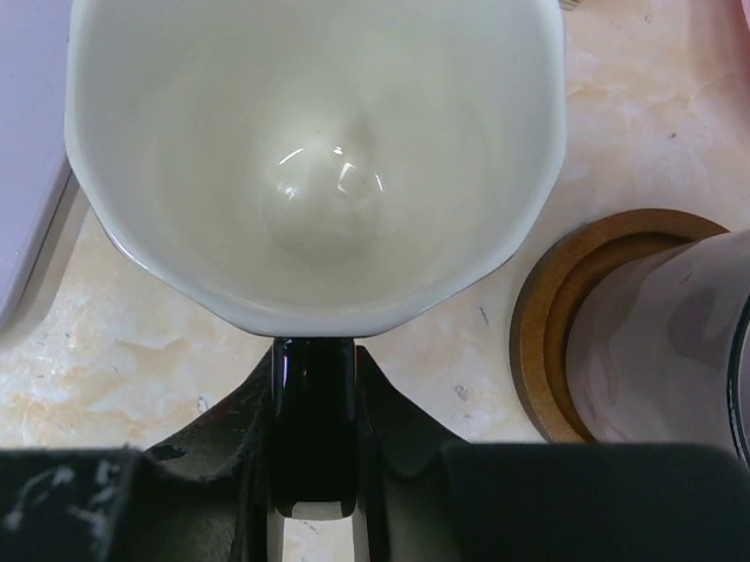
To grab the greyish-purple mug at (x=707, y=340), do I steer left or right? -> Right
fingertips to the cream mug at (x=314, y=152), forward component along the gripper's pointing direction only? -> 4.6 cm
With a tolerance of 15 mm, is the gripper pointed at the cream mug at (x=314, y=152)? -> No
